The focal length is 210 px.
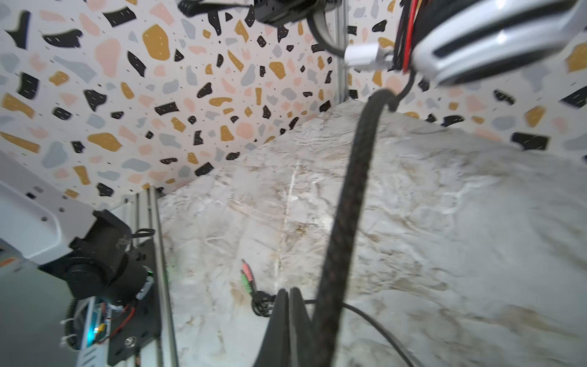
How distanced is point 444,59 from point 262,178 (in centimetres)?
42.6

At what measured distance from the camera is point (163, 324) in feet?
1.038

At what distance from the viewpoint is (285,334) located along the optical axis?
0.067 metres

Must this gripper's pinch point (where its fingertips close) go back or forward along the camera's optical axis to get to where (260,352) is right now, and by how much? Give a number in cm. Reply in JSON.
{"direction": "back", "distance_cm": 3.2}

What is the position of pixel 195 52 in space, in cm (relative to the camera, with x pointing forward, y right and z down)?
(52.8, -23.8, -31.0)

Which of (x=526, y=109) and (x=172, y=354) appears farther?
(x=526, y=109)

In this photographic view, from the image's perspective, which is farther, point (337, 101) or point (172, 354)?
point (337, 101)

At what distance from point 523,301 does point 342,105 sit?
629 millimetres

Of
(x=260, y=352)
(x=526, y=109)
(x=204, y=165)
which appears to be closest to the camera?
(x=260, y=352)

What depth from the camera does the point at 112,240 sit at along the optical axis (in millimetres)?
296

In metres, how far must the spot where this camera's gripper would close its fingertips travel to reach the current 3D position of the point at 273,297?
0.244

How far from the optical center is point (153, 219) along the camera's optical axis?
496 mm

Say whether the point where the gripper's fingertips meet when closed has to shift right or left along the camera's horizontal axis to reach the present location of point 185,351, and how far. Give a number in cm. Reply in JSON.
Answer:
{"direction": "left", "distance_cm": 14.1}

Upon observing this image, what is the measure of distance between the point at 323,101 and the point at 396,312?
69.1cm

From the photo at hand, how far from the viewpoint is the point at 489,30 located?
0.423 ft

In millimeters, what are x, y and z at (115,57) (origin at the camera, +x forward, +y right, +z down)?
(457, -384, -257)

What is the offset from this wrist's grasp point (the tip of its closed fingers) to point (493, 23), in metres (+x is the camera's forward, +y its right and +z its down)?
(0.031, 0.126, -0.140)

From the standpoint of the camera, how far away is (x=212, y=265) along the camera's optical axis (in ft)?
1.227

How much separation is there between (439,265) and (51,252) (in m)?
0.500

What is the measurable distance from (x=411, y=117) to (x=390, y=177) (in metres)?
0.302

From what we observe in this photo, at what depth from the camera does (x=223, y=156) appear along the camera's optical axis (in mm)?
680

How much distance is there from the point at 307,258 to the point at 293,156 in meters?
0.292

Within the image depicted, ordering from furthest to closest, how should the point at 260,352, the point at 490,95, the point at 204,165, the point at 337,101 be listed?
the point at 337,101, the point at 204,165, the point at 490,95, the point at 260,352

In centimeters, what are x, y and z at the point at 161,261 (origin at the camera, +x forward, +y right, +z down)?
(40.2, -24.9, 14.7)

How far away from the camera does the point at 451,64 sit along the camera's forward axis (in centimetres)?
15.0

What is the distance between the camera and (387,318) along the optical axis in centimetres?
26.7

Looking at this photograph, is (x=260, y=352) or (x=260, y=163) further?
(x=260, y=163)
